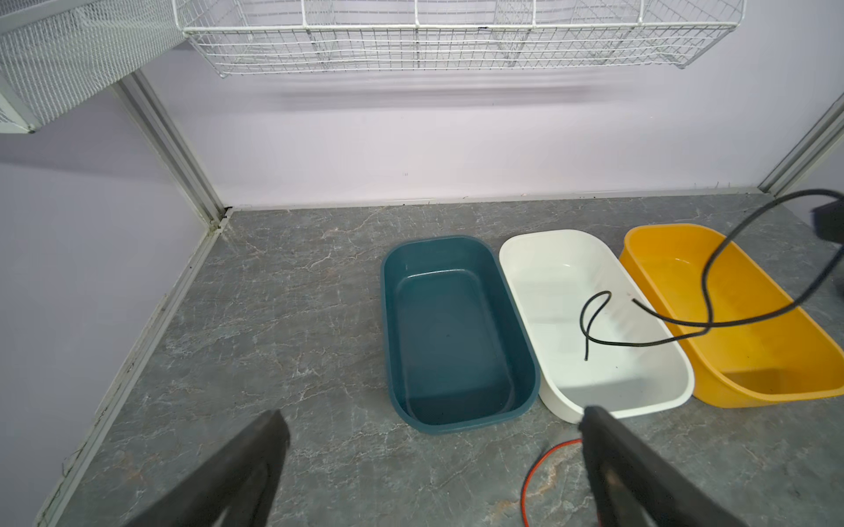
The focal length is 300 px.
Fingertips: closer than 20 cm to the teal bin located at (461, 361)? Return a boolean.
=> false
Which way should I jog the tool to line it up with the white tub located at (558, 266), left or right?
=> right
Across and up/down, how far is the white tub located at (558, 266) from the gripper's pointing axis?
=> right: 21.8 cm, down: 13.9 cm
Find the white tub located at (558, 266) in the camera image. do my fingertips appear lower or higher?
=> lower
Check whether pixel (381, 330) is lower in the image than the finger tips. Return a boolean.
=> false
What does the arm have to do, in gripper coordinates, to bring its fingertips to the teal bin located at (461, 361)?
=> right: 4.8 cm, down: 19.8 cm, forward: 23.0 cm
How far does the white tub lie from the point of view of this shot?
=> 48.4 cm
